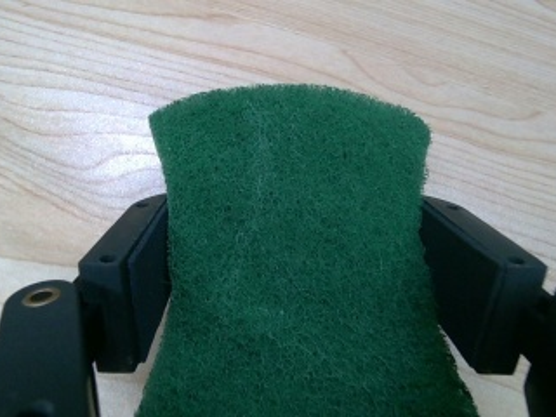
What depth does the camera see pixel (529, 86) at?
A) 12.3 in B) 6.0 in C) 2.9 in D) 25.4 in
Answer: B
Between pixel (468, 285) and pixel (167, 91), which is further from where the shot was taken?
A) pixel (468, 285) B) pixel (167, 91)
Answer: B
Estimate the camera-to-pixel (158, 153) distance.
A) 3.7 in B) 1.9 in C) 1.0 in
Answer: A
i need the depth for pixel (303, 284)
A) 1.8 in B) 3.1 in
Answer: B
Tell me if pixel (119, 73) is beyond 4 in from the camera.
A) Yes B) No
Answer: A
